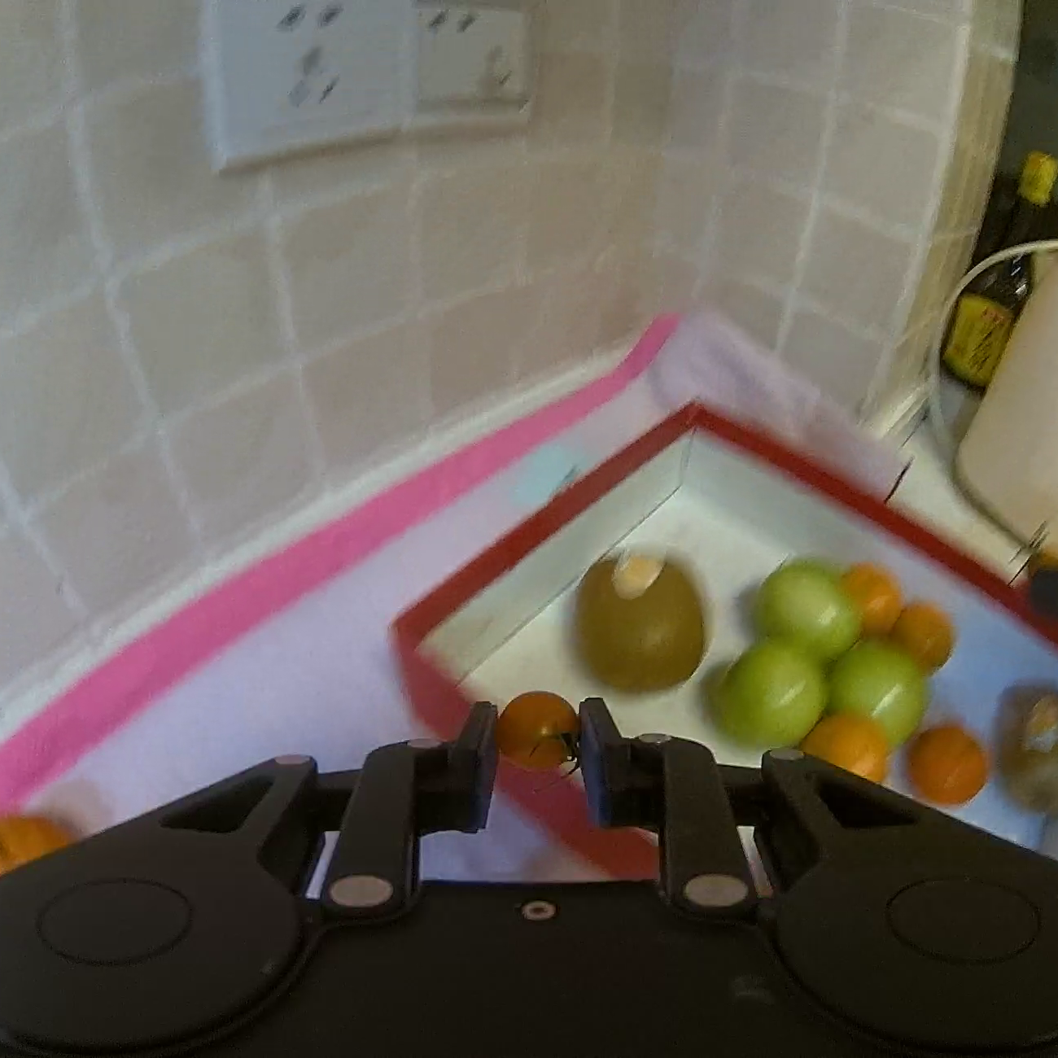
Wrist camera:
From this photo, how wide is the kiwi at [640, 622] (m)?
0.056
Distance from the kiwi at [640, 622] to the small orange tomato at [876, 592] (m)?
0.138
